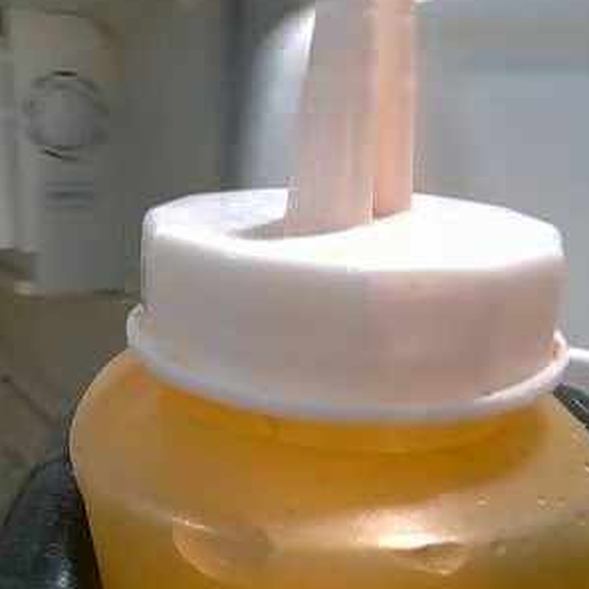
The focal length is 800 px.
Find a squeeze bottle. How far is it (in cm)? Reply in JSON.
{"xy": [352, 506], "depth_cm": 5.7}
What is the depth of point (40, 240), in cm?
36.1
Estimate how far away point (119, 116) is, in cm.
36.0
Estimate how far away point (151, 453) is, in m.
0.064
